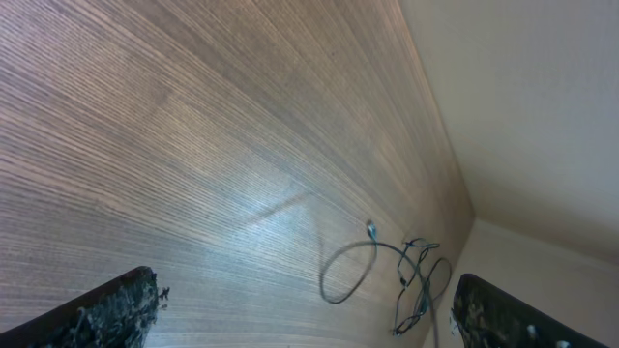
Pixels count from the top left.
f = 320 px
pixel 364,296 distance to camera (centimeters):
58.0
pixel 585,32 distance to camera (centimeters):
33.6
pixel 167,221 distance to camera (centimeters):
25.7
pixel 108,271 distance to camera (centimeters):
23.3
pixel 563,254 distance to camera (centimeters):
93.8
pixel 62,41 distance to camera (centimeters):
18.0
